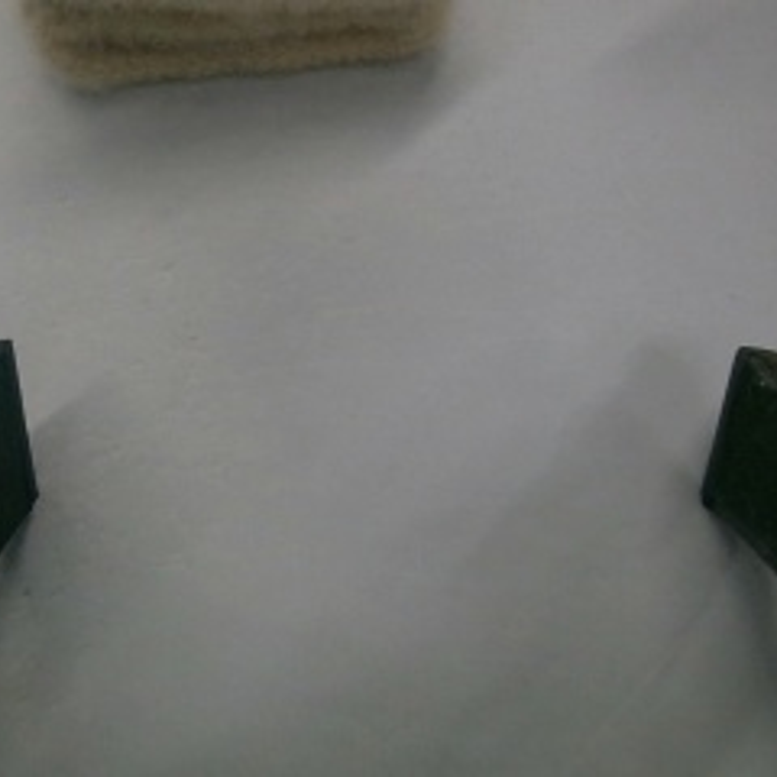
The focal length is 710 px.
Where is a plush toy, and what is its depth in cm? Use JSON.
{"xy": [114, 40], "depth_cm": 11.8}
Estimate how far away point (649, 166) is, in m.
0.123
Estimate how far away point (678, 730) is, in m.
0.087
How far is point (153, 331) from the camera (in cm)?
10.8
